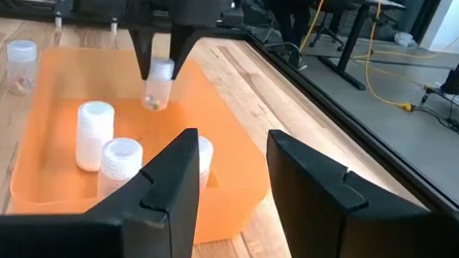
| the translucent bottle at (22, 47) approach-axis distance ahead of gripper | 0.290 m |
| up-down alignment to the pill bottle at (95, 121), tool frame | 0.078 m down |
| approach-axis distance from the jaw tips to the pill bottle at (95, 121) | 0.168 m |
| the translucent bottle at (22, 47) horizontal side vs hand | left |
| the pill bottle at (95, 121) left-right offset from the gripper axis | 0.108 m to the left |
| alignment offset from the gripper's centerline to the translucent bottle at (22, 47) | 0.230 m to the left, 0.043 m down |
